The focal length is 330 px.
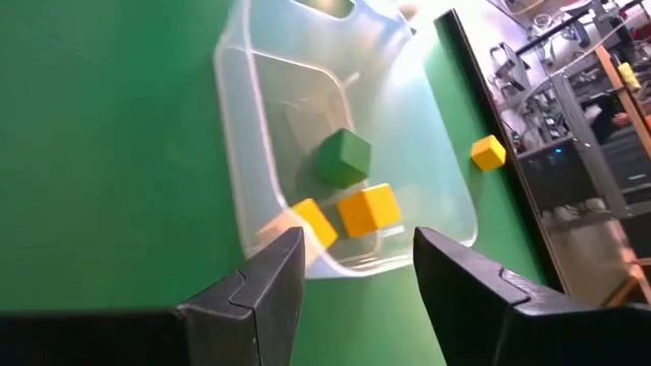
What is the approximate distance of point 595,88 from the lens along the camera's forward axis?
254.1 centimetres

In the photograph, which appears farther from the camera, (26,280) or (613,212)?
(613,212)

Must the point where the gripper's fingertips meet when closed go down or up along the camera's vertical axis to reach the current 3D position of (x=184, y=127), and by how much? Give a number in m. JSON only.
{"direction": "up", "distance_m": 0.053}

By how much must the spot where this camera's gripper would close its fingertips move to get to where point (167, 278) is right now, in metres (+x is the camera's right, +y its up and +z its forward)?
(-0.095, -0.030, 0.060)

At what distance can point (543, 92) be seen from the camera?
2.902m

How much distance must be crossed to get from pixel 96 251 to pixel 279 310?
0.128 m

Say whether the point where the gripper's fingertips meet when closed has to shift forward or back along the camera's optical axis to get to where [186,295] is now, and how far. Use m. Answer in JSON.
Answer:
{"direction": "forward", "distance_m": 0.063}

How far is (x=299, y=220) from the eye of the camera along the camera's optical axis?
0.486 ft

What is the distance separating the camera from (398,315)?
0.255m

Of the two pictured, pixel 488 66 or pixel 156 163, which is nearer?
pixel 156 163

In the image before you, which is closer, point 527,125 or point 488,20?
point 527,125

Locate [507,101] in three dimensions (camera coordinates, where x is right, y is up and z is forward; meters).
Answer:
(1.635, 0.777, 3.092)

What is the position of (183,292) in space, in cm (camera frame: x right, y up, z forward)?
(-7.7, -5.6, 17.1)

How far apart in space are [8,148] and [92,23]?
88 mm

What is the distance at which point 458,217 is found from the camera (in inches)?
8.92

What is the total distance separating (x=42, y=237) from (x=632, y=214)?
303.9cm

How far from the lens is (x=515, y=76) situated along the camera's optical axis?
10.422 ft

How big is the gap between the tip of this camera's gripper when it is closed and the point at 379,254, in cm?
15.7

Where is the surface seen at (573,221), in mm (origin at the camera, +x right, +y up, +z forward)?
(1812, -280, 2478)

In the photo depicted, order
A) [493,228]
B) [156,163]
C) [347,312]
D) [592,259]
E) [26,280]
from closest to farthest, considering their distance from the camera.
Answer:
[26,280] < [156,163] < [347,312] < [493,228] < [592,259]

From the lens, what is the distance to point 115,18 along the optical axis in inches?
7.88

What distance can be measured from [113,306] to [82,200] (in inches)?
2.07

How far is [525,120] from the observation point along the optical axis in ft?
10.007

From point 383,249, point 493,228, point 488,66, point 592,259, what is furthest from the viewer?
point 488,66

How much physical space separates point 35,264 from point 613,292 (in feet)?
12.801

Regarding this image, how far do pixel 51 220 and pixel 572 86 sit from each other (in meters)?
3.339

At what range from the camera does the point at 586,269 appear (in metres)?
2.694
